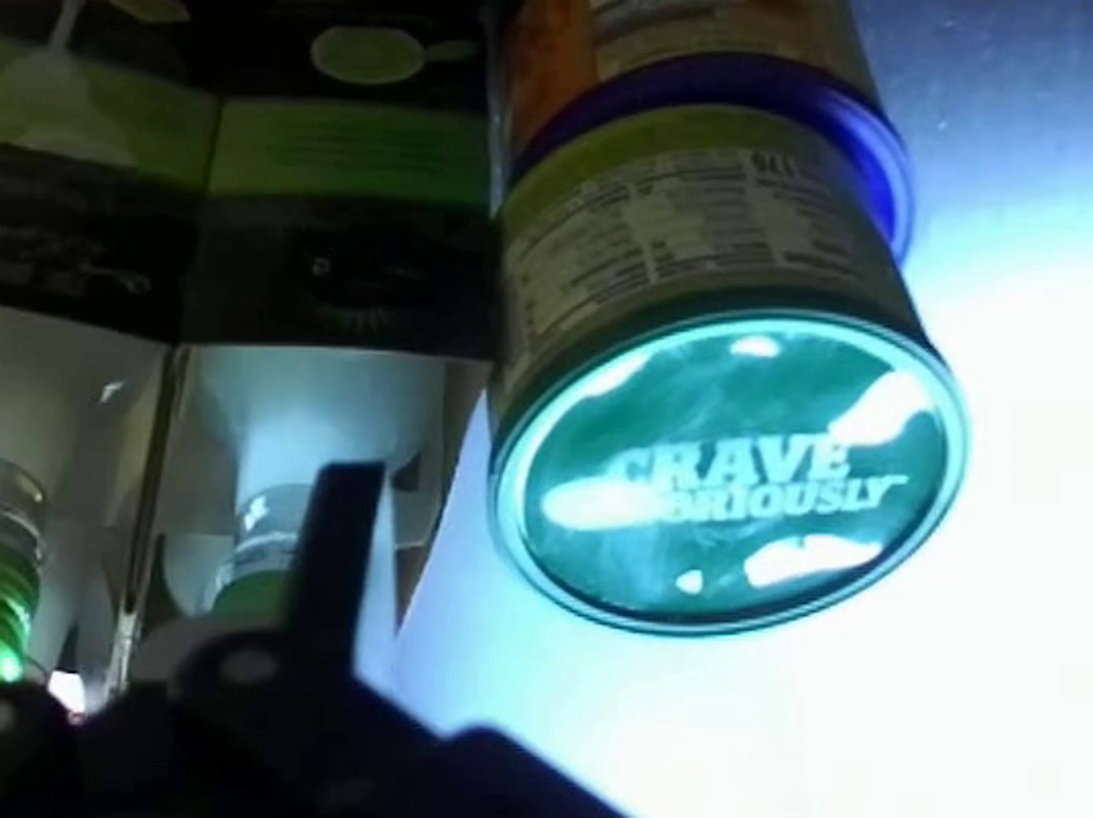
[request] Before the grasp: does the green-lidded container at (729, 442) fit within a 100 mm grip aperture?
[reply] Yes.
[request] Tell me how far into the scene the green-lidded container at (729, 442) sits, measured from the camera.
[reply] Somewhere near 247 mm.
